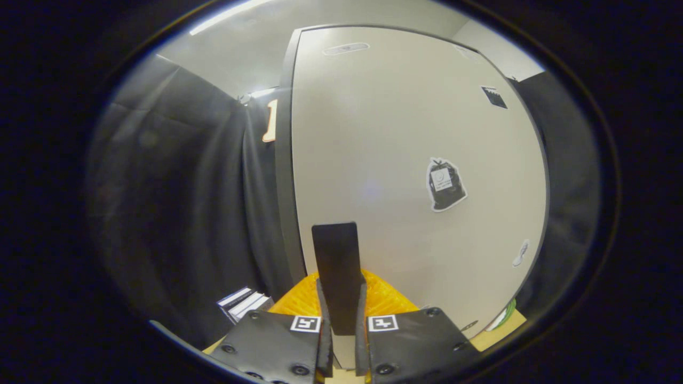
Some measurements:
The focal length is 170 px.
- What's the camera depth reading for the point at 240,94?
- around 67.5 centimeters
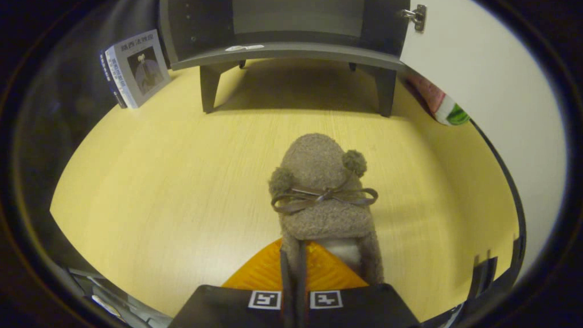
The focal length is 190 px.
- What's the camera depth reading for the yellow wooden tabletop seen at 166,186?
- around 20.4 centimeters
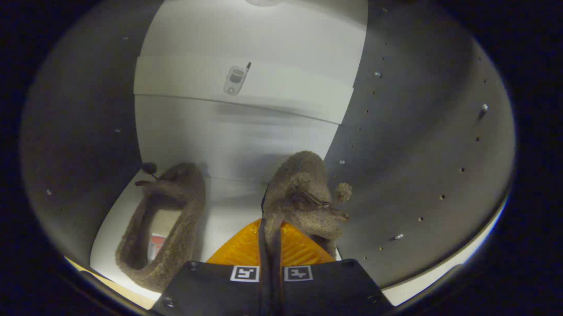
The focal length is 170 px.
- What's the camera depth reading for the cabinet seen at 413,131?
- around 12.9 centimeters
